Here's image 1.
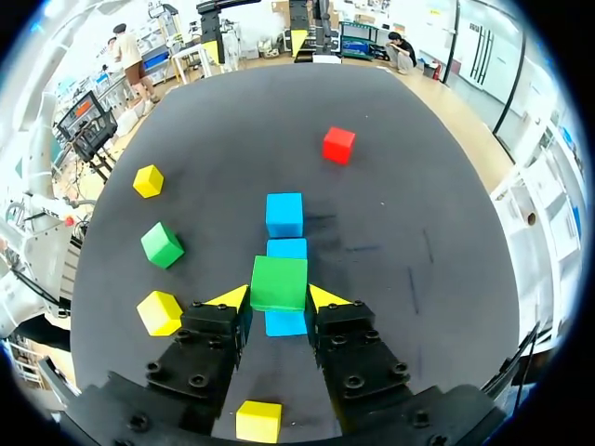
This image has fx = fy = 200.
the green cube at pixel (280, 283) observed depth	3.9 in
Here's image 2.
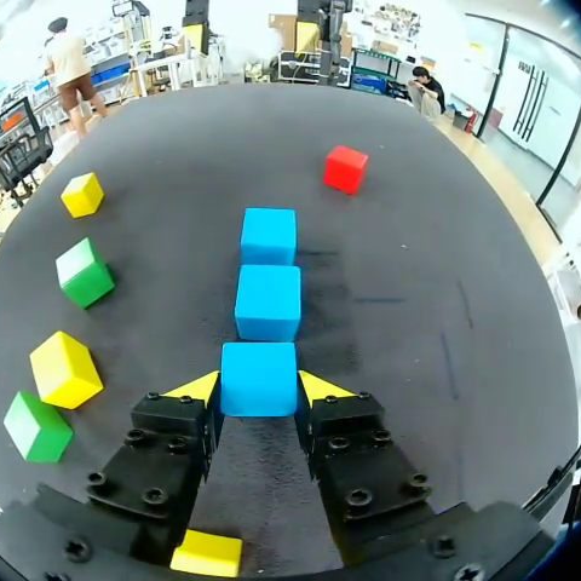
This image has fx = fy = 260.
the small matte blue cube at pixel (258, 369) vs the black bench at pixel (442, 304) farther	The black bench
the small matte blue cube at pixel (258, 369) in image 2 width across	1.1 in
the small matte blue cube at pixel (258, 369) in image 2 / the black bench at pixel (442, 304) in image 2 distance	5.4 in
